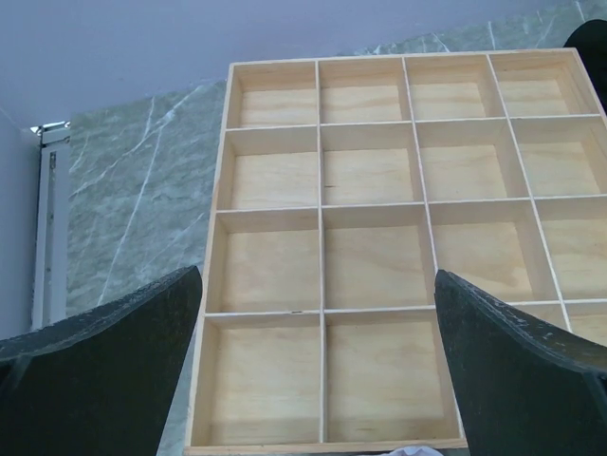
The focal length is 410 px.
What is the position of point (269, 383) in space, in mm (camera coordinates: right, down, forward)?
(-31, 147, 391)

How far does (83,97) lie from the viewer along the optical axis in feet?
1.877

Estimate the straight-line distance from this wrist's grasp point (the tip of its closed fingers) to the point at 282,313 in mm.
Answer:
241

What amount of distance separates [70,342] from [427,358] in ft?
1.183

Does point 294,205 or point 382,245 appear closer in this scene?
point 382,245

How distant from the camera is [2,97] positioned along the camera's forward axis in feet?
1.793

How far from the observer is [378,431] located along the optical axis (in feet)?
1.192

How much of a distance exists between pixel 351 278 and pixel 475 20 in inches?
17.92

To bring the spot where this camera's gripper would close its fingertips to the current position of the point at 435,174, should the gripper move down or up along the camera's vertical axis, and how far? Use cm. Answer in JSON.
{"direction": "up", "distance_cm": 8.3}

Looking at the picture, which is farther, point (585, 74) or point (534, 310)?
point (585, 74)

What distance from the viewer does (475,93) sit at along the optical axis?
538mm

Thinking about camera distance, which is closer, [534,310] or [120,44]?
[534,310]

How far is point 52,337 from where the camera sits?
8.5cm

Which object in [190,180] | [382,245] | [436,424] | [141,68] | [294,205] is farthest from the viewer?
[141,68]

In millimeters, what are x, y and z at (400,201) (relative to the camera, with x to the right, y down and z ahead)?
(113, -30, 467)

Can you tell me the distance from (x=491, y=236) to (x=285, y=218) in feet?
0.752

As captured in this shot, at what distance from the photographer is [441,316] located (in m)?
0.137

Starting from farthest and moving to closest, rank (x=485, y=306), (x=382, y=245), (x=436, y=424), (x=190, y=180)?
(x=190, y=180) → (x=382, y=245) → (x=436, y=424) → (x=485, y=306)

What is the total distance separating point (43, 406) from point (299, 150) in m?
0.457

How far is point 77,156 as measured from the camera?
548mm

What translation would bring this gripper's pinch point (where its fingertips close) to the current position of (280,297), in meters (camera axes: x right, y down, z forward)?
(-0.028, 0.054, 0.279)

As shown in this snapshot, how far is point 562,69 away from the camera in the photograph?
51.5cm

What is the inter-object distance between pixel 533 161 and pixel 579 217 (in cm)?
8.6

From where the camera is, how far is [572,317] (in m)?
0.383

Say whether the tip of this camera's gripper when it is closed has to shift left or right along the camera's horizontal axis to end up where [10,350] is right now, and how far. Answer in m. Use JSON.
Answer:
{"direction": "left", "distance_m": 0.059}

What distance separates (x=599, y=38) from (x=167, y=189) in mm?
580

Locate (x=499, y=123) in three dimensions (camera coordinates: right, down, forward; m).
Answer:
(0.232, -0.124, 0.468)
